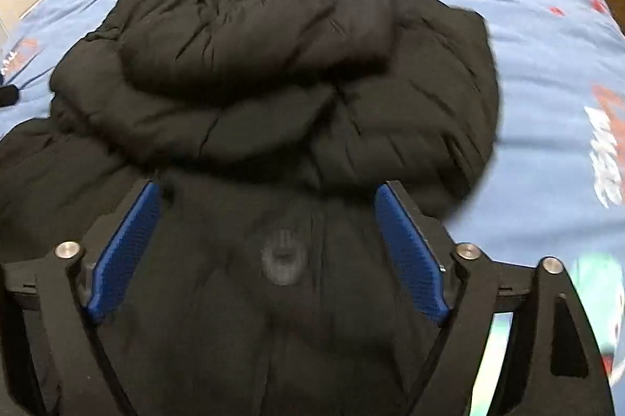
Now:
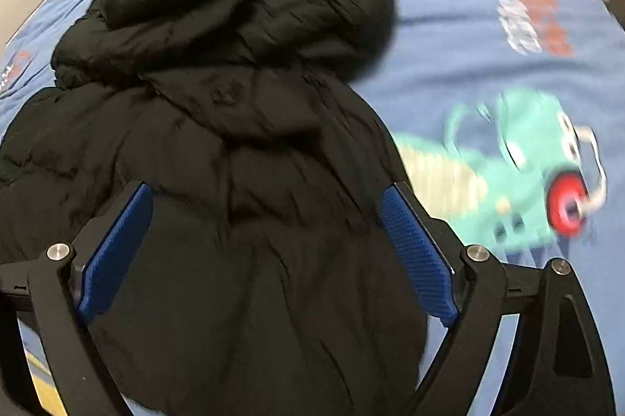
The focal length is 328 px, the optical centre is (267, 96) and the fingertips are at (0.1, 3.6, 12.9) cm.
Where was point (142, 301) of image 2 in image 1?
out of view
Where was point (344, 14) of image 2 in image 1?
[459, 159]
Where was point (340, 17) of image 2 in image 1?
[454, 163]
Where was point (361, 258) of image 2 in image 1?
out of view
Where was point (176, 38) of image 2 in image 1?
[219, 144]
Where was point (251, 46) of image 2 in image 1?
[323, 171]
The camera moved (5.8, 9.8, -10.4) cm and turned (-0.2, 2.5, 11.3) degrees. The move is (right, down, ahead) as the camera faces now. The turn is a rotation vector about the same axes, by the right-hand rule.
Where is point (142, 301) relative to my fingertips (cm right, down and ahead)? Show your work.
Match in image 1: out of view, so can't triangulate
Depth ≈ 18.9 cm
Right of the camera ≈ -9.0 cm
Down from the camera ≈ 14.8 cm
From the fingertips = (right, down, depth) − fingertips = (-9.0, 14.8, 18.9) − (0.1, 3.6, 12.9) = (-9.1, 11.2, 6.0) cm
Would closing now pinch that exact spot? no
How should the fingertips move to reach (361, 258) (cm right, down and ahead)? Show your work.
Match in image 1: out of view, so can't triangulate
Depth ≈ 20.6 cm
Right of the camera ≈ 6.7 cm
Down from the camera ≈ 11.5 cm
From the fingertips = (right, down, depth) − fingertips = (6.7, 11.5, 20.6) − (0.1, 3.6, 12.9) = (6.6, 7.9, 7.7) cm
Would closing now pinch that exact spot? no
